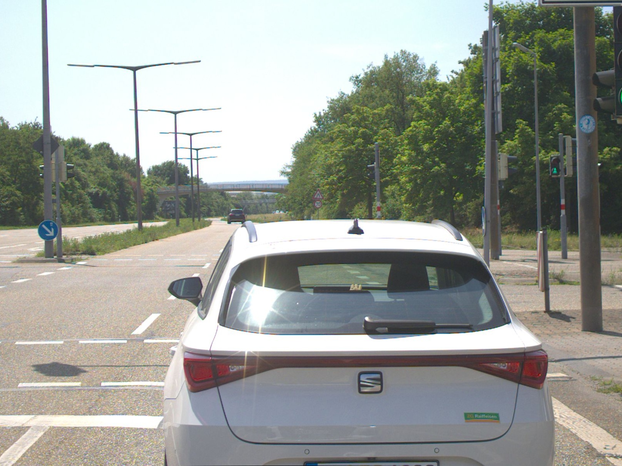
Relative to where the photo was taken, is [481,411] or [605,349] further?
[605,349]

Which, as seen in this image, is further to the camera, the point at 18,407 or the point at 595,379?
the point at 595,379

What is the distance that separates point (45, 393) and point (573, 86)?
58578mm

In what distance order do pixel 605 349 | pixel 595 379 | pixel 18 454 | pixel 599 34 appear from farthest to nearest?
1. pixel 599 34
2. pixel 605 349
3. pixel 595 379
4. pixel 18 454

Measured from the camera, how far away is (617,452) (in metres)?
8.28

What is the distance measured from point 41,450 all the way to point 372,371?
3975mm

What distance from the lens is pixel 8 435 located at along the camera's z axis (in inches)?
348

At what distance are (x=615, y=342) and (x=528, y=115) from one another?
152 ft

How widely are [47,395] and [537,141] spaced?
48677 mm

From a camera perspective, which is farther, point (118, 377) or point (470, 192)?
point (470, 192)

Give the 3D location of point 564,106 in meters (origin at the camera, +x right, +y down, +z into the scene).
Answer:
(11.05, -5.48, 58.24)

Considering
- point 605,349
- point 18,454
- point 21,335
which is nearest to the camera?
point 18,454

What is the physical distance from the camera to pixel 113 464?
8.01 m

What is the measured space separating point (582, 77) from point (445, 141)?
717cm

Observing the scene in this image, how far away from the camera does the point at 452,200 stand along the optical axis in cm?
6280

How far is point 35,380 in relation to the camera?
11.7 meters

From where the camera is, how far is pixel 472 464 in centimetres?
498

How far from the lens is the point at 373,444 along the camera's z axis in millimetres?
4905

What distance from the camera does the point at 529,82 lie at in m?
59.6

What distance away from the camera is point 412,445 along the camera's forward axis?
497 centimetres

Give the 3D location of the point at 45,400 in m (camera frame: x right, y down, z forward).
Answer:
(-2.10, 1.32, 10.54)

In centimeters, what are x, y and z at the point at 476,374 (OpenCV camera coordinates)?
(63, 53, 508)

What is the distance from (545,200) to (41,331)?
44666 mm
